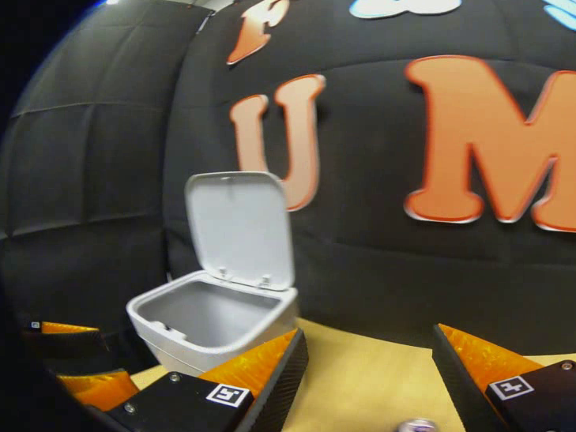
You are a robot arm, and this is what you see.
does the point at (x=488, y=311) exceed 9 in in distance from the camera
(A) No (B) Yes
B
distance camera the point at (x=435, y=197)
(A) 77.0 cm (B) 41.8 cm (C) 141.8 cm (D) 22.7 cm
B
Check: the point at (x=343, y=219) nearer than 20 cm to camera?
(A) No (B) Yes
A
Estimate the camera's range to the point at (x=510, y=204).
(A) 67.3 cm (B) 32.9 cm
B
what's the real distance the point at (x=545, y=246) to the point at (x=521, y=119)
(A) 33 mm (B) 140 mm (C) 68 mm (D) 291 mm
D
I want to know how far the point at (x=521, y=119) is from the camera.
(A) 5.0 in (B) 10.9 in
B
